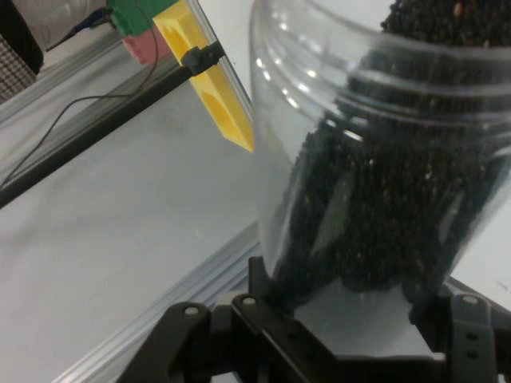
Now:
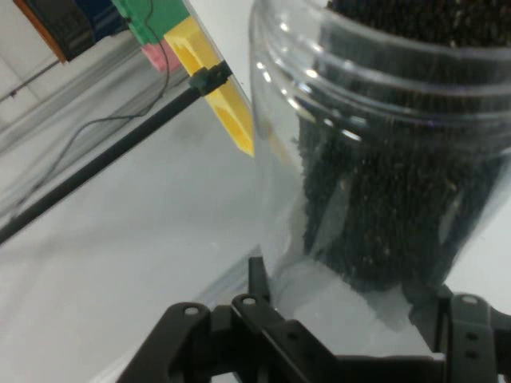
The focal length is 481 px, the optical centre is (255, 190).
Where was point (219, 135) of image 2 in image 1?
[202, 126]
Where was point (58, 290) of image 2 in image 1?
[34, 276]
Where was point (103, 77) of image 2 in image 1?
[82, 69]
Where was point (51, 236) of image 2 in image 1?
[27, 224]
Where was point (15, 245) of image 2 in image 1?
out of view
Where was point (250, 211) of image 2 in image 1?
[232, 200]
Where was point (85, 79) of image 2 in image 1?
[63, 70]
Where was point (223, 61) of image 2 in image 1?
[217, 42]
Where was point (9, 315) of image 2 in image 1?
out of view
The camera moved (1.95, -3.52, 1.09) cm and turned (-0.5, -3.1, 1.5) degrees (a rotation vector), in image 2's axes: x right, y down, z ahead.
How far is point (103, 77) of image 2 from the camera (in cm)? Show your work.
Same point in image 1: (82, 69)
Lens distortion: small
Without the rotation = (82, 69) rotated by (0.5, 3.1, -1.5) degrees = (107, 71)
Disparity in y = 71 - 77 = -6 px, too small to triangulate
Estimated depth ≈ 246.1 cm
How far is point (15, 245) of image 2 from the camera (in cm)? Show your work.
Same point in image 1: out of view, so can't triangulate
Estimated depth ≈ 152.4 cm
